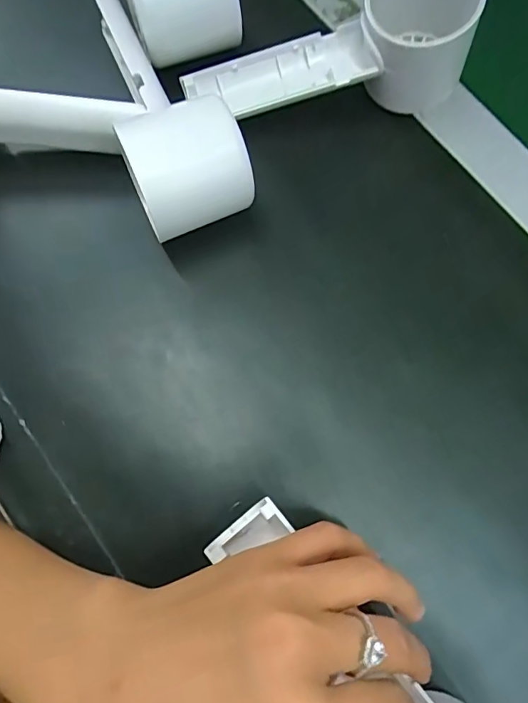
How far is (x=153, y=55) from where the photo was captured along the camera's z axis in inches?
10.44

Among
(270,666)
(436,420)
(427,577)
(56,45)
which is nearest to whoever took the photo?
(270,666)

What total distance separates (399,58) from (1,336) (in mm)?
264

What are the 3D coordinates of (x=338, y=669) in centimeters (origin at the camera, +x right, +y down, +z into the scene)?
(2.3, 10.0, 15.4)

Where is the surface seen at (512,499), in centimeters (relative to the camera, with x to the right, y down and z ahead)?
(12.1, 7.2, 23.9)

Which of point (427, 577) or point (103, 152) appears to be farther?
point (103, 152)

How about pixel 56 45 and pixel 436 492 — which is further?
pixel 56 45

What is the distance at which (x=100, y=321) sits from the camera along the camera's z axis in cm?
30.4

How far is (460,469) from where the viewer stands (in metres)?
0.249

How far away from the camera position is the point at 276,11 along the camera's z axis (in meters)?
0.279

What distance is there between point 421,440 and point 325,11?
264 millimetres

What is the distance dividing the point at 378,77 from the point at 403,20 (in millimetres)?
29

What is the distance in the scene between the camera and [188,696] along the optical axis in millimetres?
148

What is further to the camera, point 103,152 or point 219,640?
point 103,152

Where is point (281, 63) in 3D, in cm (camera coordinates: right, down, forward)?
(0.9, -15.7, 27.3)

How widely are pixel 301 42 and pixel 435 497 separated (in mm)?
249

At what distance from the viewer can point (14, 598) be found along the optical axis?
18.6 cm

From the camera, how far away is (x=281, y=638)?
14.7cm

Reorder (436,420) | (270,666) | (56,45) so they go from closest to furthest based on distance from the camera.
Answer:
(270,666)
(436,420)
(56,45)

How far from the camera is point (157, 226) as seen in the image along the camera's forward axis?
0.264 m

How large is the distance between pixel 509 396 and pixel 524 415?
0.012 meters

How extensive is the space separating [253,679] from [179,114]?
0.222 meters

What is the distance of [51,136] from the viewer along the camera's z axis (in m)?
0.256
